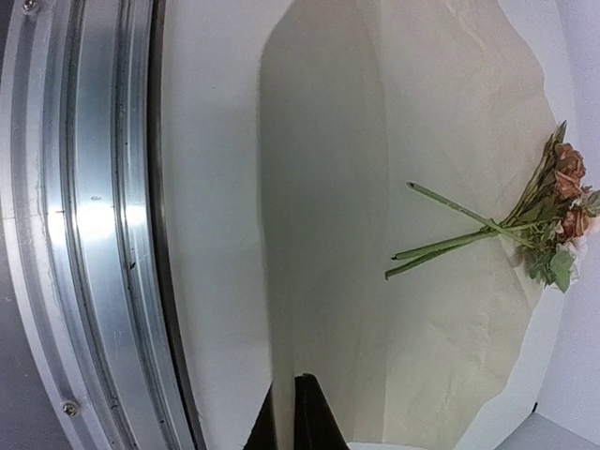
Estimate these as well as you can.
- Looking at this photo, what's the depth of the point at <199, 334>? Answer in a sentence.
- The distance from the camera to the point at <199, 334> is 197 mm.
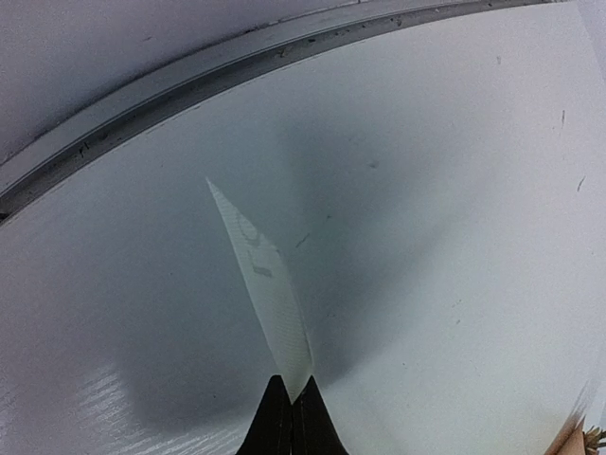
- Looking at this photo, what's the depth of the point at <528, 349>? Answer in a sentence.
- The distance from the camera to the point at <528, 349> is 179 mm.
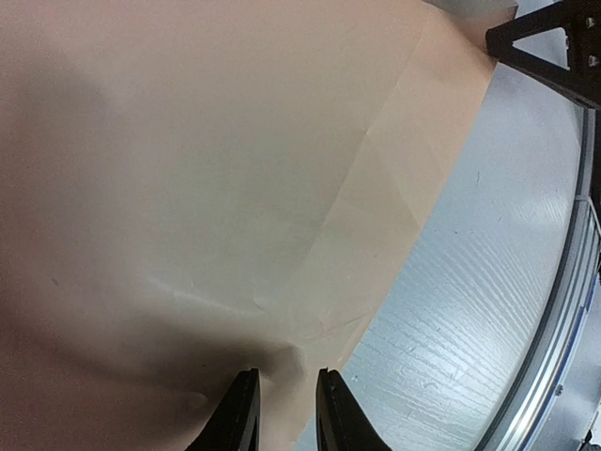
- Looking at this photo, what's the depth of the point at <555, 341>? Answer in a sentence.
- The distance from the camera to the point at <555, 341> is 191 mm.
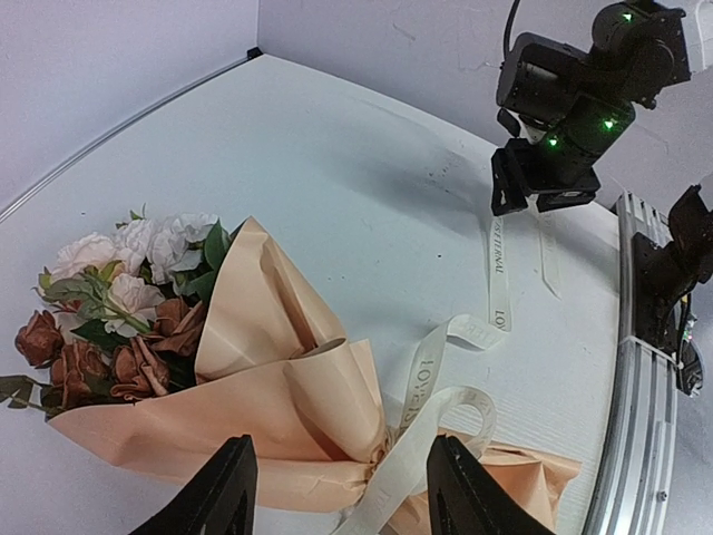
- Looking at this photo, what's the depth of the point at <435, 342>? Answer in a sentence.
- The distance from the camera to the point at <435, 342> is 303 mm.
